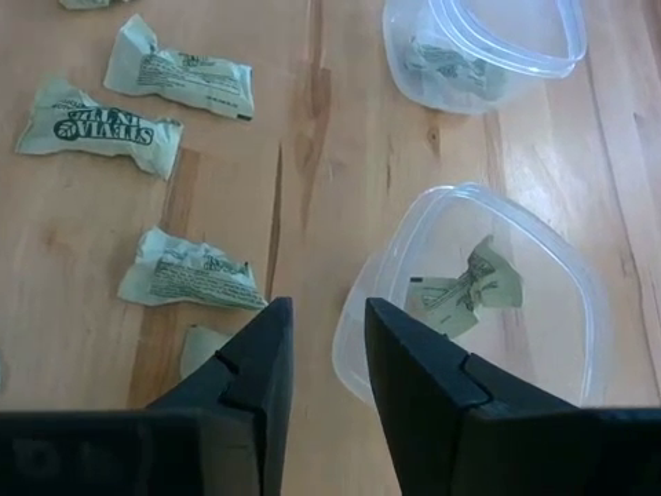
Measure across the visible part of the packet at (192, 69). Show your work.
Actual size ~ 5.5 cm
Edges: (113, 50), (251, 84)
Size in the image = sqrt((251 - 113)**2 + (84 - 50)**2) = 142 px
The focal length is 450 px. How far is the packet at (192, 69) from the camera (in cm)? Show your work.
Distance from the camera = focal length * actual size / size in the image = 450 * 5.5 / 142 = 17.4 cm
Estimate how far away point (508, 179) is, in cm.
24.8
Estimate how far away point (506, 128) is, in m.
0.261
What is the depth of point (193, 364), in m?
0.156
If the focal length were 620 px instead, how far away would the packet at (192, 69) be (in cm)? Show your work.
Distance from the camera = focal length * actual size / size in the image = 620 * 5.5 / 142 = 24.0 cm
